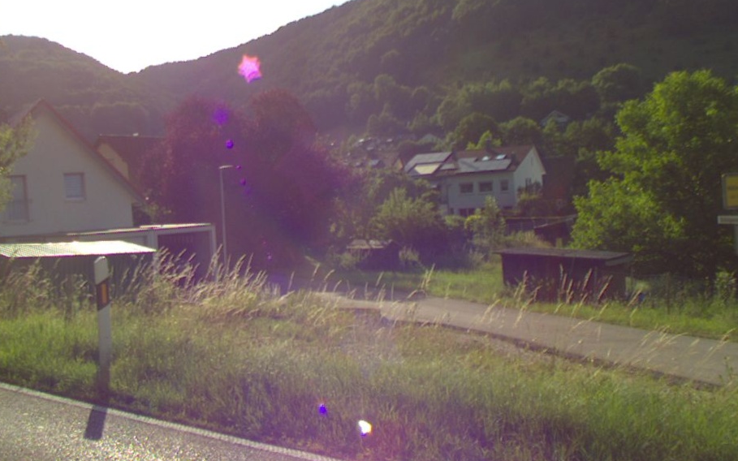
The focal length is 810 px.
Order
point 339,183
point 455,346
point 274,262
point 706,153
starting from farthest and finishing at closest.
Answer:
1. point 339,183
2. point 274,262
3. point 706,153
4. point 455,346

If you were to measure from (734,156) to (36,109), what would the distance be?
28992mm

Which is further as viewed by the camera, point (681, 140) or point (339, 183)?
point (339, 183)

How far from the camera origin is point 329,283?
33750mm

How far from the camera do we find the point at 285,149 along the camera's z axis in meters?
44.0

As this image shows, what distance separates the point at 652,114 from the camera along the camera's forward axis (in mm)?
36609

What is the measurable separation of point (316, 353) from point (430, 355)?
186 centimetres

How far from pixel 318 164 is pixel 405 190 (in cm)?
1760

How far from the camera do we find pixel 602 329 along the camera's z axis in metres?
17.9

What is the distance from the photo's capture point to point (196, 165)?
146 ft

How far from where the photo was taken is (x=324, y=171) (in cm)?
4382

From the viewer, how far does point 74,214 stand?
3675 centimetres

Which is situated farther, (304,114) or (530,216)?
(530,216)

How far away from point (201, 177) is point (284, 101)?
617 centimetres

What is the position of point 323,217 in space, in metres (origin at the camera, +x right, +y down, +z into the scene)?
(-2.38, -0.68, 41.36)

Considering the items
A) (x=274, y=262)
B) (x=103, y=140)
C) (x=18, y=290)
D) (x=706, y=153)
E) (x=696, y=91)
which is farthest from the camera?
(x=103, y=140)

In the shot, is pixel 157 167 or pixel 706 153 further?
pixel 157 167

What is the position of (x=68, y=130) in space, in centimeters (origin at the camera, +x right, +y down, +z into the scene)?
(-1404, -455, 3624)

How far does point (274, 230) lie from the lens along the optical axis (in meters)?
41.8

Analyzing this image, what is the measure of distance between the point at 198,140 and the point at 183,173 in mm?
2819

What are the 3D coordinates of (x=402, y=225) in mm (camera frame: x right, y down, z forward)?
(1923, -314, 50941)

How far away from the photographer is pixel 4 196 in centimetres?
2325

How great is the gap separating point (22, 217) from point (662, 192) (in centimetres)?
2690
